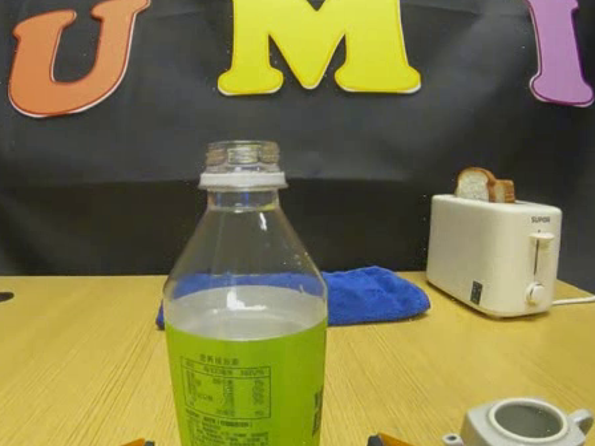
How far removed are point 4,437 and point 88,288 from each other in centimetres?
40.1

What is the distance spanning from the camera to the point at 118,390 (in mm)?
285

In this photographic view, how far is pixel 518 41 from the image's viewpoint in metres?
0.649

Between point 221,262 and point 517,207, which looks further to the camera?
point 517,207

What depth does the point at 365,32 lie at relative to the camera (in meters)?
0.662

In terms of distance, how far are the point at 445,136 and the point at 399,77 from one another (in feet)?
0.439

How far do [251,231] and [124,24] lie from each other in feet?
2.410

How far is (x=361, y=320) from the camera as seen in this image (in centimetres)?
46.3

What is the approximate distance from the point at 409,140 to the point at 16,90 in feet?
2.331

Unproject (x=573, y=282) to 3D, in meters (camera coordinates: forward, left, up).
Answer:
(0.689, -0.535, -0.107)

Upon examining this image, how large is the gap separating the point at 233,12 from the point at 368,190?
0.426 metres

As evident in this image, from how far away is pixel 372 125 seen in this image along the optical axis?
668 mm

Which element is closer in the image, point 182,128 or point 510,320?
point 510,320

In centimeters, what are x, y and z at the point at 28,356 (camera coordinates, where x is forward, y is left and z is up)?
(33.0, 25.9, -13.9)

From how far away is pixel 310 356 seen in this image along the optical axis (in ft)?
0.418

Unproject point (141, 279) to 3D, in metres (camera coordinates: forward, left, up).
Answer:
(0.634, 0.247, -0.098)

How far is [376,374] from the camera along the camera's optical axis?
0.331 meters

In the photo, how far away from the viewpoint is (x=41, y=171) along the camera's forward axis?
63.9cm

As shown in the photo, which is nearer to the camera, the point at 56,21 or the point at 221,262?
the point at 221,262

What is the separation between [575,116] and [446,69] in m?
0.281

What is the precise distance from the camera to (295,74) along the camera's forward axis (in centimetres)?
66.3

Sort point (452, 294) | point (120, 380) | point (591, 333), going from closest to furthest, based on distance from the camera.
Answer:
point (120, 380) < point (591, 333) < point (452, 294)

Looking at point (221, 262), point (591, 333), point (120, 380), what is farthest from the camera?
point (591, 333)
